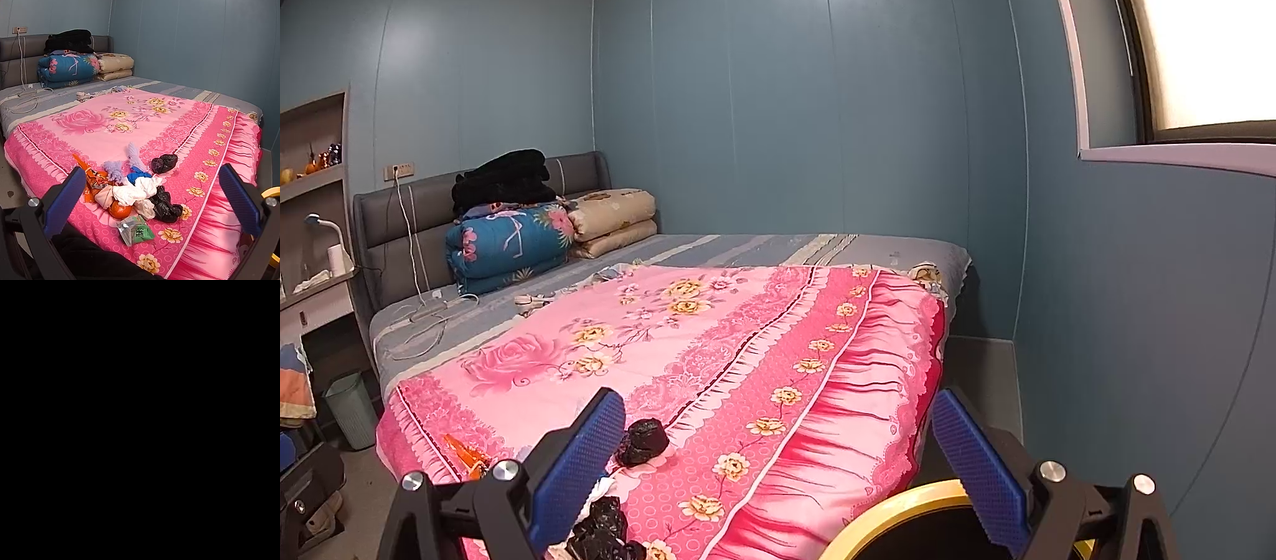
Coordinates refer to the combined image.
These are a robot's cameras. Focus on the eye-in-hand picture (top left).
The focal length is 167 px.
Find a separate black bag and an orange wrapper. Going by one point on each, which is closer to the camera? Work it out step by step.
Separate black bag: pixel (164, 163), depth ≈ 51.8 cm
Orange wrapper: pixel (92, 176), depth ≈ 39.6 cm
Depths: 39.6 < 51.8
Closer to the camera: orange wrapper
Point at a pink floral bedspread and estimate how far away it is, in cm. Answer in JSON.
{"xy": [109, 126], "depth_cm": 82.7}
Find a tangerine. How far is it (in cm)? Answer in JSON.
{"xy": [120, 210], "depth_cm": 33.9}
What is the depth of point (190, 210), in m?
0.382
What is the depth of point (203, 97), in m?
1.550
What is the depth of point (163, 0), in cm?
180.9
